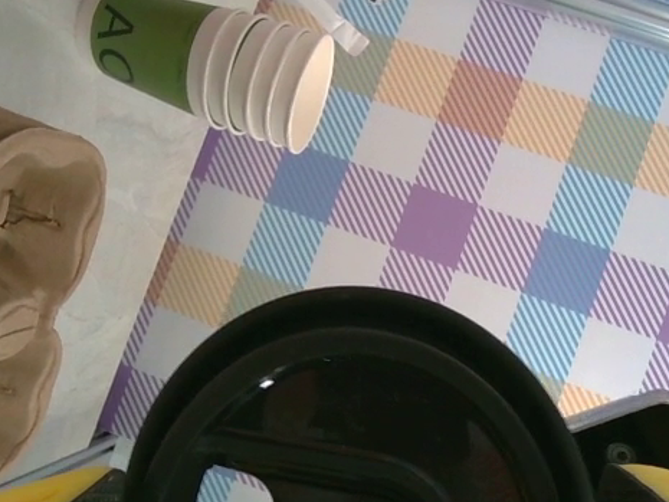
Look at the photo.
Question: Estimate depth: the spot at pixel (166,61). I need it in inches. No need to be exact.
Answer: 16 inches

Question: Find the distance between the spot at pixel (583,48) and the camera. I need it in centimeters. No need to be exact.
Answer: 73 centimeters

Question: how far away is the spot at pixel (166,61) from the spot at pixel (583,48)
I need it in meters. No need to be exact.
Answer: 0.57 meters

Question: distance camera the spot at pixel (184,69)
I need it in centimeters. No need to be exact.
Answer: 40 centimeters

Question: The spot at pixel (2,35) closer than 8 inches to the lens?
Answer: no

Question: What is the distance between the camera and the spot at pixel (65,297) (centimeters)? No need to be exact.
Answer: 34 centimeters

